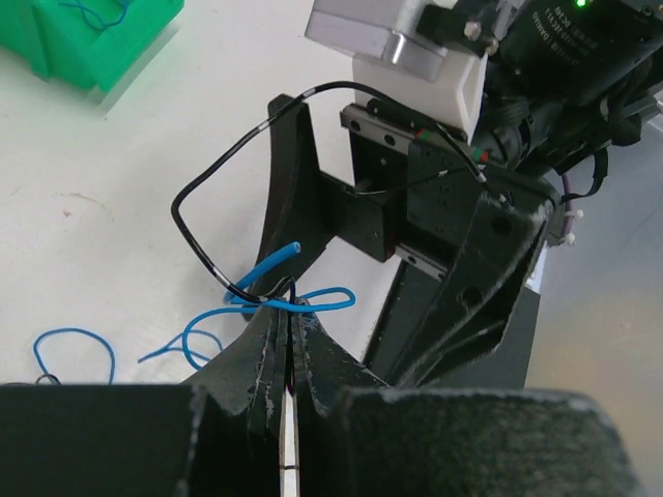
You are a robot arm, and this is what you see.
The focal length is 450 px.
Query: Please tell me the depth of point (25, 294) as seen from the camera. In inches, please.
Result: approx. 10.5 in
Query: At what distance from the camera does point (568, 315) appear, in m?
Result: approx. 0.439 m
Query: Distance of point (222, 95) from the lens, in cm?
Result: approx. 38.4 cm
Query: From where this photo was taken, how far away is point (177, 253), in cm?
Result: approx. 31.5 cm
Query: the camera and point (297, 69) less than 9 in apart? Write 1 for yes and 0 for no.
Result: 0
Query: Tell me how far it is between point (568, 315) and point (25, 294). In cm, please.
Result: approx. 44.9 cm
